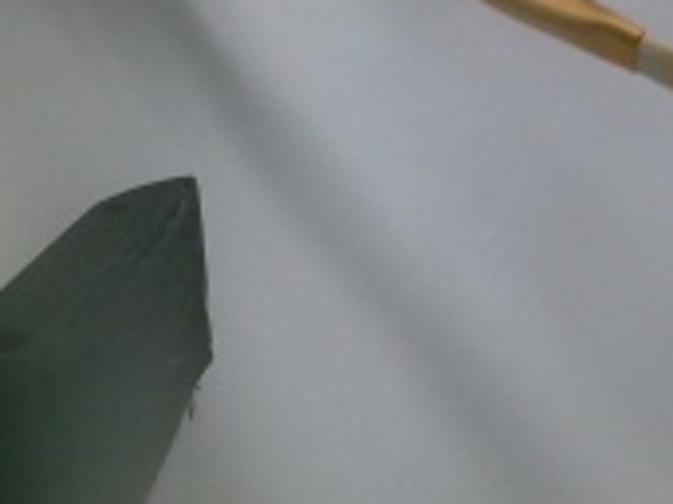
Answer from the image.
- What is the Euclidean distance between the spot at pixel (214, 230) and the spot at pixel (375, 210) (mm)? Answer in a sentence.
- Measured point to point, the spot at pixel (214, 230) and the spot at pixel (375, 210) are 40 mm apart.
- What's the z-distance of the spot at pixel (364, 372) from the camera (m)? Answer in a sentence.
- Along the camera's viewing axis, the spot at pixel (364, 372) is 0.202 m out.
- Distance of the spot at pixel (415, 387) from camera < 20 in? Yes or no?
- Yes
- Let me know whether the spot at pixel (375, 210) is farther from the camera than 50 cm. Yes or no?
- No
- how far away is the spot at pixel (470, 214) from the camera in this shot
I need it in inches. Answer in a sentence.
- In camera coordinates, the spot at pixel (470, 214) has a depth of 8.2 in.
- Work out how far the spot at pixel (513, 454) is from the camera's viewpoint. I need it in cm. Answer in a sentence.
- The estimated depth of the spot at pixel (513, 454) from the camera is 19.4 cm.
